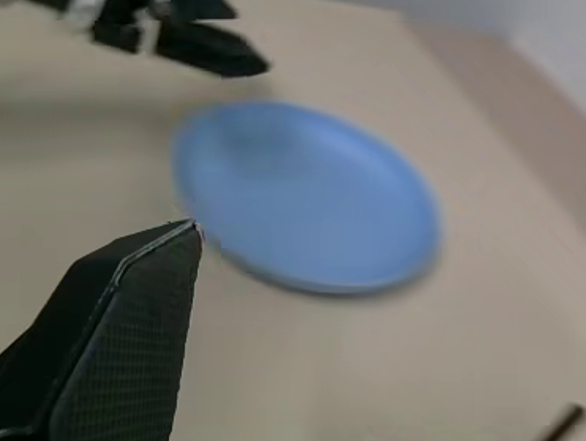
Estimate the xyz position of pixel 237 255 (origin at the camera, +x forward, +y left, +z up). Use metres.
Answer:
(0.395, 0.033, -0.021)

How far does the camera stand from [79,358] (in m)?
0.07

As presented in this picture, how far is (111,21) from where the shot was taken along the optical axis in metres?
0.40

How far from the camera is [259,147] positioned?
494 mm

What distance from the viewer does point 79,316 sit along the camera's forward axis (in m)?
0.07

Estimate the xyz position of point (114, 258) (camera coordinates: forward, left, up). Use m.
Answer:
(0.078, 0.021, -0.004)

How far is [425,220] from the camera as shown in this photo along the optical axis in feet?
1.56

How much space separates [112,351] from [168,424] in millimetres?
23

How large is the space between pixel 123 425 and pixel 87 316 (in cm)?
1.4

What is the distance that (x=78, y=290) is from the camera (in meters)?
0.07

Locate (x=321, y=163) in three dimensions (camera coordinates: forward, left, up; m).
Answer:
(0.508, -0.024, 0.046)

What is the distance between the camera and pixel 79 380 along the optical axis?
65 mm

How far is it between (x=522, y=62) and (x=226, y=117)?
0.54m

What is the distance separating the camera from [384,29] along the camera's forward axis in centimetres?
80.1

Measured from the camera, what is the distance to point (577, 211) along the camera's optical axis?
0.58 meters
